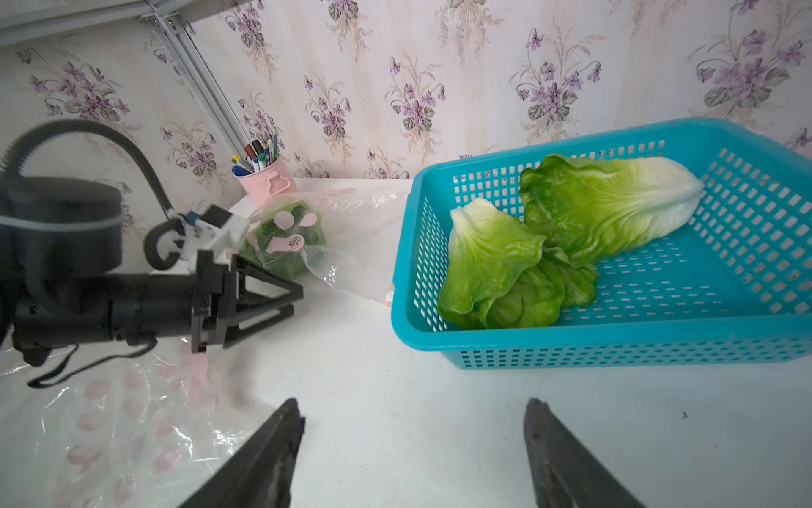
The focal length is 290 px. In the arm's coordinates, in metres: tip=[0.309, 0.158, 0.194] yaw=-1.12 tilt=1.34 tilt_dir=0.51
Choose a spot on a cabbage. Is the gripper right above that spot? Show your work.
Cabbage: at (602, 207)
Spot straight below the gripper: below the picture
Gap right in the picture ≈ 0.180 m
Gap up in the picture ≈ 0.218 m
Picture right, in the arm's axes = (cos(yaw), sin(yaw)) = (cos(-1.12), sin(-1.12)) = (0.436, -0.900)
Picture up, in the arm's axes = (-sin(yaw), cos(yaw)) = (0.900, 0.436)
Move = gap right × picture right + gap up × picture up = 0.180 × (0.436, -0.900) + 0.218 × (0.900, 0.436) = (0.275, -0.067) m
Goal = tip + move = (0.309, 0.158) + (0.275, -0.067) = (0.584, 0.091) m
Length of the move = √(0.275² + (-0.067)²) = 0.283 m
Lined up (within 0.02 m)? 0.283 ≥ 0.02, so no
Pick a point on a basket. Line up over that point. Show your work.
Basket: at (706, 297)
Spot straight below the gripper: below the picture
Gap right in the picture ≈ 0.257 m
Gap up in the picture ≈ 0.150 m
Picture right, in the arm's axes = (cos(yaw), sin(yaw)) = (cos(-1.12), sin(-1.12)) = (0.436, -0.900)
Picture up, in the arm's axes = (-sin(yaw), cos(yaw)) = (0.900, 0.436)
Move = gap right × picture right + gap up × picture up = 0.257 × (0.436, -0.900) + 0.150 × (0.900, 0.436) = (0.247, -0.166) m
Goal = tip + move = (0.309, 0.158) + (0.247, -0.166) = (0.556, -0.008) m
Length of the move = √(0.247² + (-0.166)²) = 0.298 m
Already lined up (within 0.02 m)? 0.298 ≥ 0.02, so no
